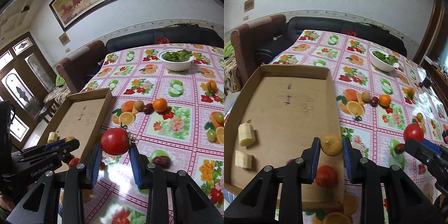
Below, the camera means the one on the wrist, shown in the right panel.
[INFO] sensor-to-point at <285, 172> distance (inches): 2.4
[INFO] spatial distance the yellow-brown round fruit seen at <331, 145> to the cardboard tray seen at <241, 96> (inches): 8.6
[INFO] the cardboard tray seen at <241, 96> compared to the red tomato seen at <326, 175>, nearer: red tomato
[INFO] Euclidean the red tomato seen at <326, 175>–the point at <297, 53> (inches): 16.6
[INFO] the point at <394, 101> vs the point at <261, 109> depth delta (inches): 4.5
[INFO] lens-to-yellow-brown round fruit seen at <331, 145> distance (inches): 4.4
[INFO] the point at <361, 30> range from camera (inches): 43.0
